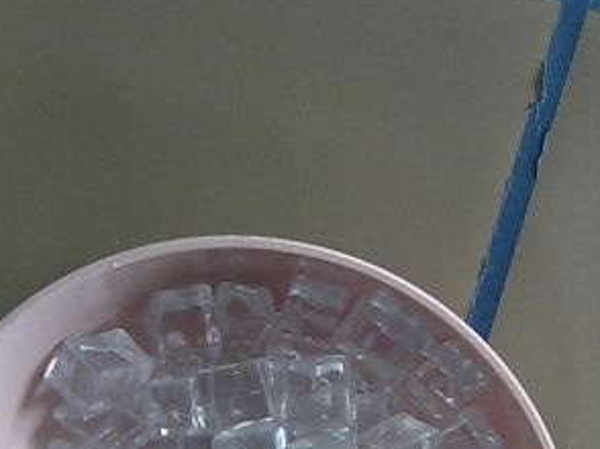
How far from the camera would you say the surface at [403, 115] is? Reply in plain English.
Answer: 366mm or so.
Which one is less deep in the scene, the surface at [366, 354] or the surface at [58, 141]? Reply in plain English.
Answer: The surface at [366, 354] is closer.
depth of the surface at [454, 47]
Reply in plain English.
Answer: Looks like 363mm.
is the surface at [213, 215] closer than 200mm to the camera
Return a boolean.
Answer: false
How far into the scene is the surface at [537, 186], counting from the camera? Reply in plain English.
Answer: It's 359mm away.
